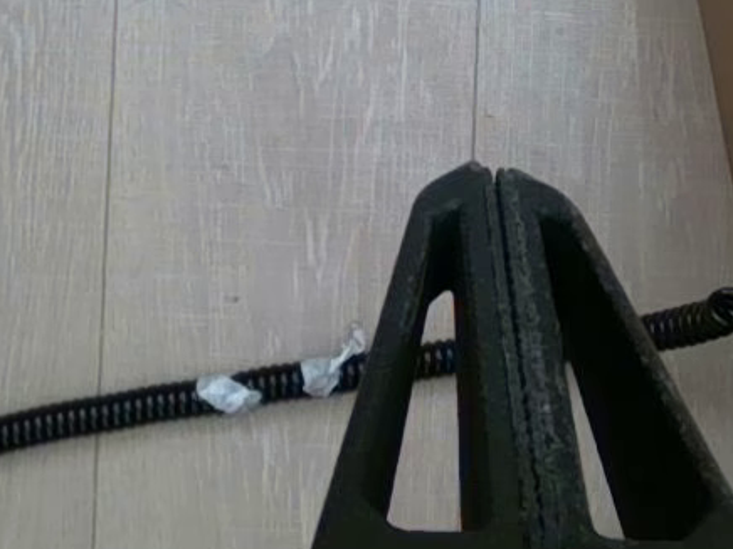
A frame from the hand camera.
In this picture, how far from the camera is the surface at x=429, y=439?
The surface at x=429, y=439 appears at a camera distance of 62.8 cm.
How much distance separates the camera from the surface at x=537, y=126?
The surface at x=537, y=126 lies at roughly 63.3 cm from the camera.
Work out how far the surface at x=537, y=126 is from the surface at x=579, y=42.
Going straight from the surface at x=537, y=126 to the surface at x=579, y=42 covers 5.5 cm.
